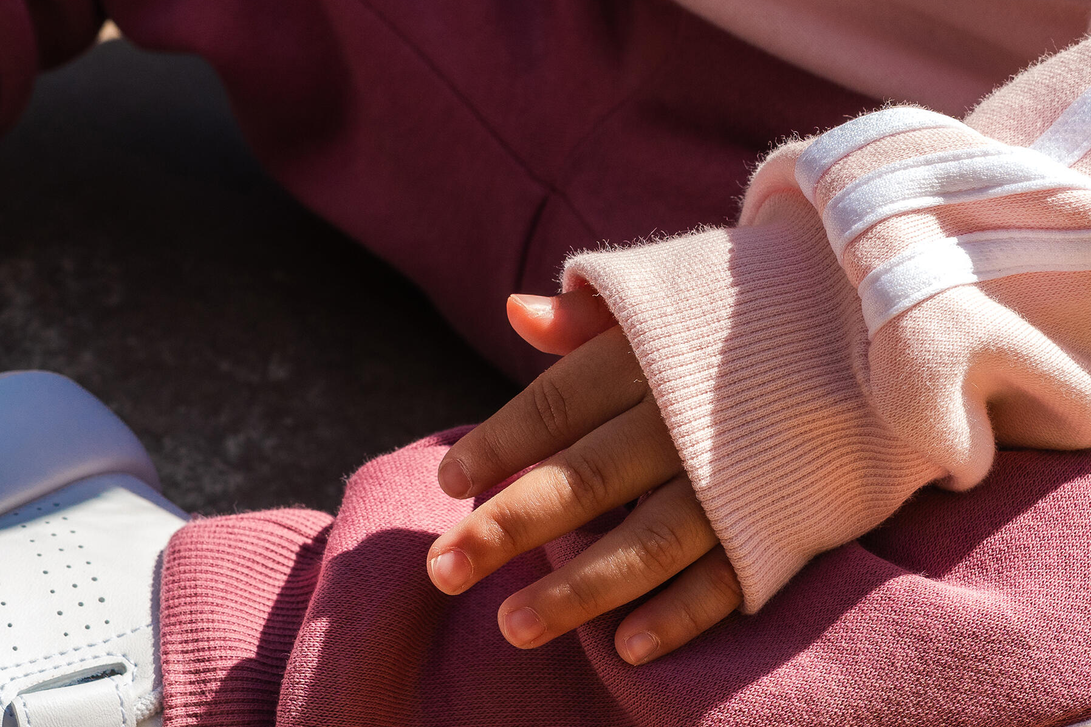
The estimated depth of the ribbed pant cuff near 229,678 from the camera is 45.3 cm.
